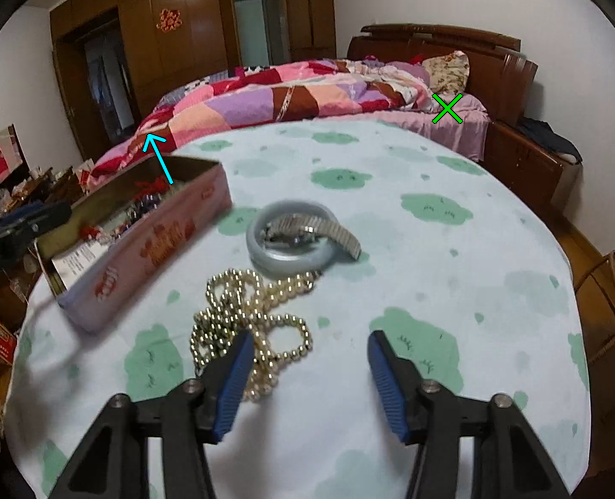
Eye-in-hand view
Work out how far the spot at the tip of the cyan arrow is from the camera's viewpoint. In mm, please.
801 millimetres
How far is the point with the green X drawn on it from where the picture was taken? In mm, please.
1113 millimetres
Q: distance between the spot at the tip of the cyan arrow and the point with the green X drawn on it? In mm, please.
1427 millimetres
